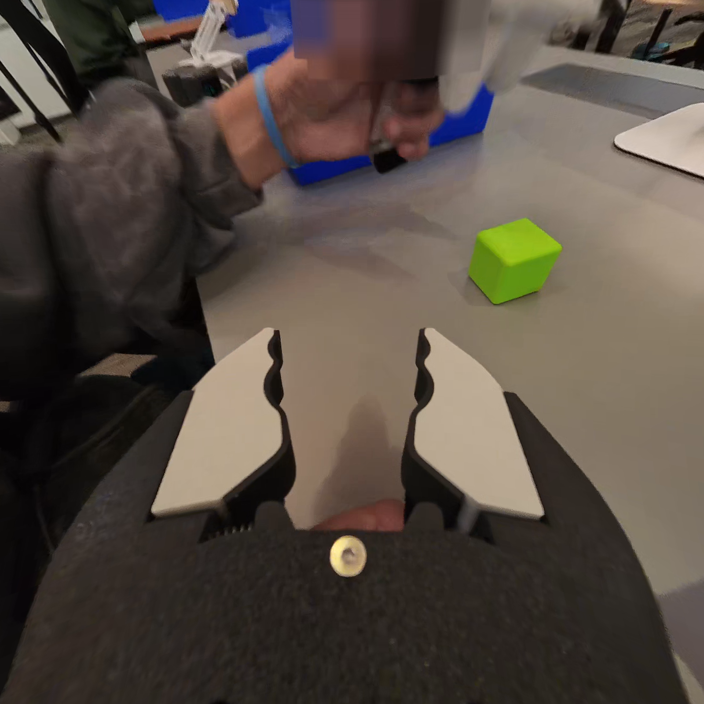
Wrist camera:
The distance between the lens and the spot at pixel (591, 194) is 297 mm.
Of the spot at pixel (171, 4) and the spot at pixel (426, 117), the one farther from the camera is the spot at pixel (171, 4).
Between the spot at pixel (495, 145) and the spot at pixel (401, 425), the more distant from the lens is the spot at pixel (495, 145).
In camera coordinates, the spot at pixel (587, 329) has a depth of 208 mm.
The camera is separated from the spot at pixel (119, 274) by 240 mm.
